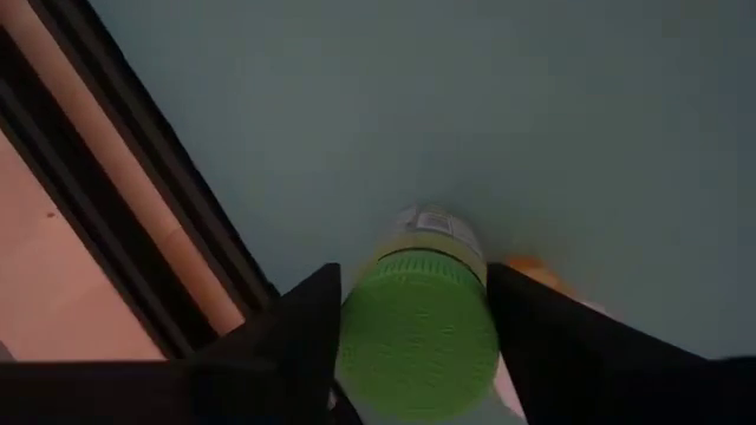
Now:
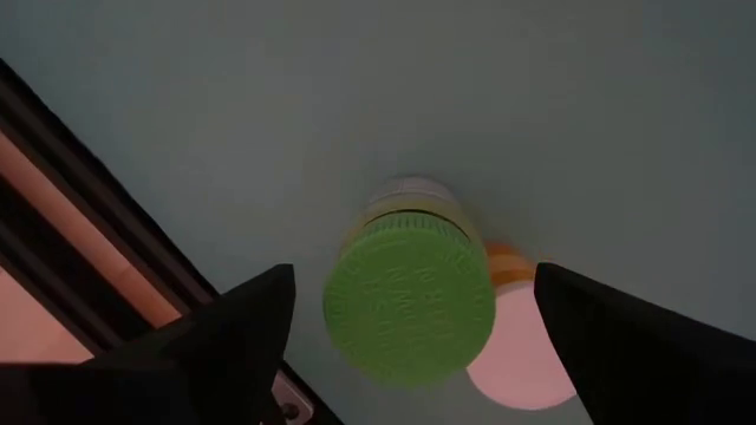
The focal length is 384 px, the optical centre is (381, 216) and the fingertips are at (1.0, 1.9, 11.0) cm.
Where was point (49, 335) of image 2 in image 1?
[86, 285]
